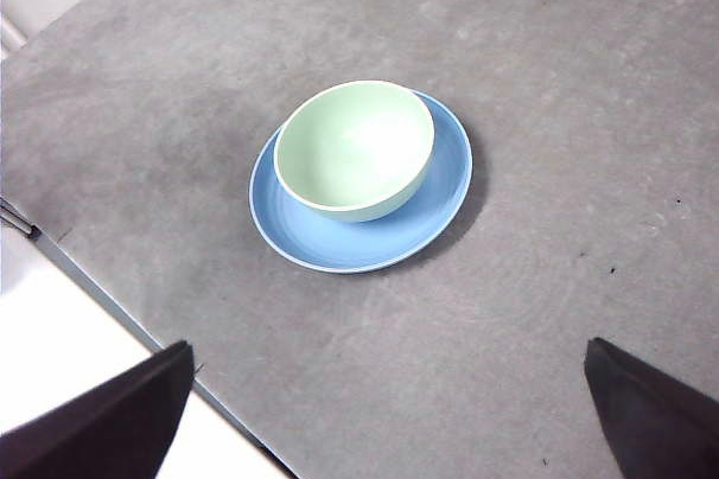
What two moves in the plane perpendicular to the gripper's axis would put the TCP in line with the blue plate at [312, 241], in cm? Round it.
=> 7 cm left; 11 cm down
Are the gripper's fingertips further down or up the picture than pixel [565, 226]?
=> down
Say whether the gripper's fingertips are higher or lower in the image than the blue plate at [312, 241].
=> lower
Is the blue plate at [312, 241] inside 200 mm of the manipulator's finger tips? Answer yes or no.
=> no
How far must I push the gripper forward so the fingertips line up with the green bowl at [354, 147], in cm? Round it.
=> approx. 38 cm
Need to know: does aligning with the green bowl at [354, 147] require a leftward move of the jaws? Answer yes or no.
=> yes
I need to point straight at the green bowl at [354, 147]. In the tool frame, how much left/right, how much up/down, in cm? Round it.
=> 3 cm left; 4 cm down
